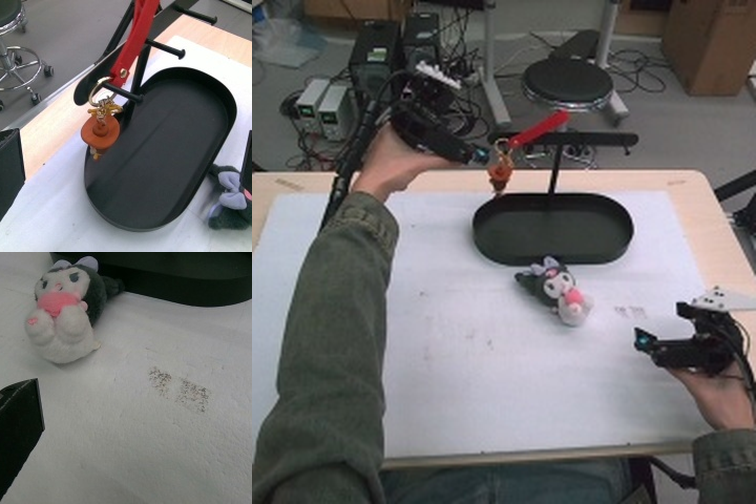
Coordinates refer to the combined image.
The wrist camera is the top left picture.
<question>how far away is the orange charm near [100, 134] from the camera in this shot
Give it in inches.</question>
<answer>Roughly 8.7 inches.</answer>
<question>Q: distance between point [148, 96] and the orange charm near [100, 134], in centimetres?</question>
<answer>~21.3 centimetres</answer>
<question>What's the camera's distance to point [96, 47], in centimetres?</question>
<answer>Looks like 141.8 centimetres.</answer>
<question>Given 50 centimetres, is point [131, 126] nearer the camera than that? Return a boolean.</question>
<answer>true</answer>
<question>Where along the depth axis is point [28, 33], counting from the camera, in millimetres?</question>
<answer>1456 millimetres from the camera.</answer>
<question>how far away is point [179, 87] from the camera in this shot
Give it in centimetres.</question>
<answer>I'd estimate 43.4 centimetres.</answer>
